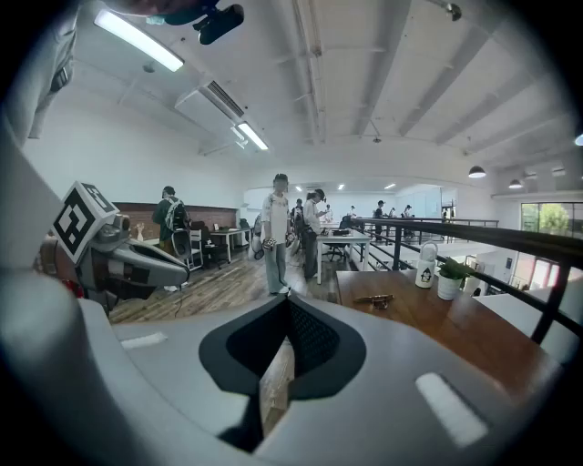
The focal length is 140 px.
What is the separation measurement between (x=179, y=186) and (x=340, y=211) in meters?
4.584

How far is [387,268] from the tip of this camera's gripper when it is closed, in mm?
1878

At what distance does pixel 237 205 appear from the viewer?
453.4cm

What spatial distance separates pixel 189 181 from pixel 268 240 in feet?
9.365

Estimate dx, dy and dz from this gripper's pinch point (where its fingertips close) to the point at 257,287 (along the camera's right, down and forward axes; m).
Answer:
(-0.483, 0.852, 1.876)

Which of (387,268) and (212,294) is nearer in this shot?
(387,268)

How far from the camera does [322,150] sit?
3917 millimetres

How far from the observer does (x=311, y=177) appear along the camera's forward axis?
4.173 m

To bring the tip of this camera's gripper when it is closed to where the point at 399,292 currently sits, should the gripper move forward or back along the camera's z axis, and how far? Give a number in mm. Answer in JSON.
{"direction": "forward", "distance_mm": 361}

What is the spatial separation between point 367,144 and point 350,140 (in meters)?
0.554

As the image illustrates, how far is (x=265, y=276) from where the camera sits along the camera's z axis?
239.4cm

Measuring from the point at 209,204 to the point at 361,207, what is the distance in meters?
4.656

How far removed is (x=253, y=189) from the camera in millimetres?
4693

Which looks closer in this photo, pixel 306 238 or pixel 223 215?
pixel 306 238

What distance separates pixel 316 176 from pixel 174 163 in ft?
12.685

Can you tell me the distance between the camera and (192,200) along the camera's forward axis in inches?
117.89

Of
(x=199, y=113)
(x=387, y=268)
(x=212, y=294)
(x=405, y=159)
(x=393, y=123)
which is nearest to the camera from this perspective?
(x=387, y=268)

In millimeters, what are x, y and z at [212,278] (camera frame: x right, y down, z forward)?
(-1385, 906, 2226)

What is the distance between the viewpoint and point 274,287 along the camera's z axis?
1.786 m

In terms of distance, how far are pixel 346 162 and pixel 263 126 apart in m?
2.619

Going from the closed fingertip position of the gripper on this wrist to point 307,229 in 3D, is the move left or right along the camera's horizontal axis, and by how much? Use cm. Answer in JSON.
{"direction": "right", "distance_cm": 30.1}

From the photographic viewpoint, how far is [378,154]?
3518 millimetres

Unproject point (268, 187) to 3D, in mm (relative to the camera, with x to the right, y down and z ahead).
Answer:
(-727, -1388, 4613)

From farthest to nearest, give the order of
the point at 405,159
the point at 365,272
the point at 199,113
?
the point at 405,159 → the point at 199,113 → the point at 365,272

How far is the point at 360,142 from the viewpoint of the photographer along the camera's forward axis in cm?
357.5

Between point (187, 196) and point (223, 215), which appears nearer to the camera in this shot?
point (187, 196)

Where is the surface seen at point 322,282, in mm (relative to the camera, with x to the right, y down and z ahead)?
(540, 878, 2095)
